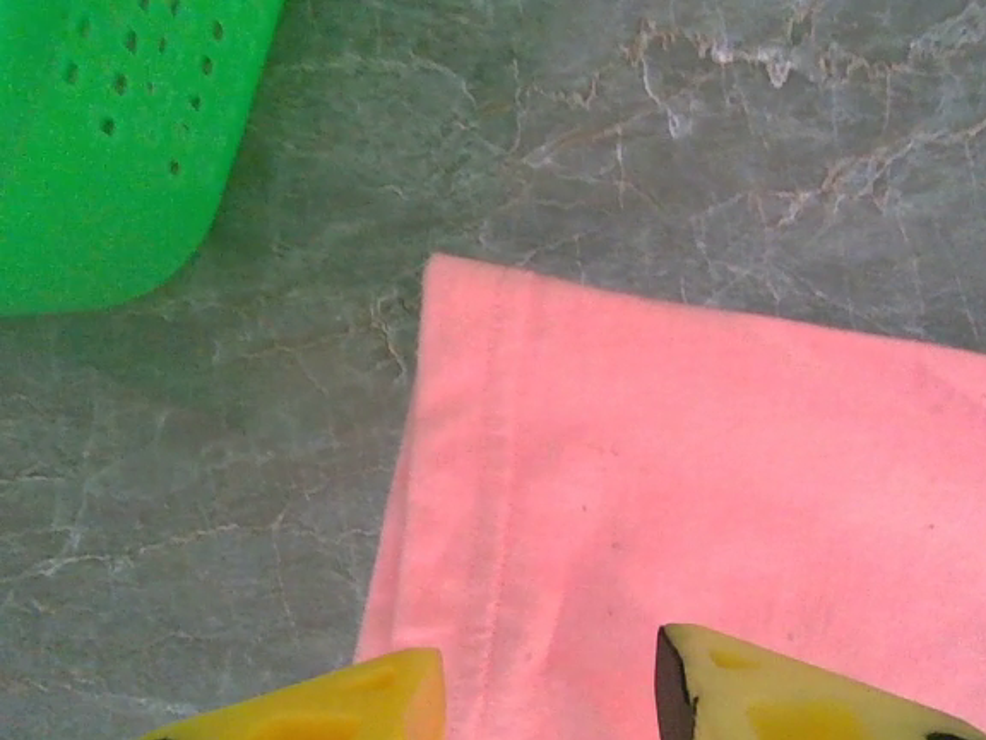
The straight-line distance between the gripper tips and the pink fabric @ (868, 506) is 9 cm.
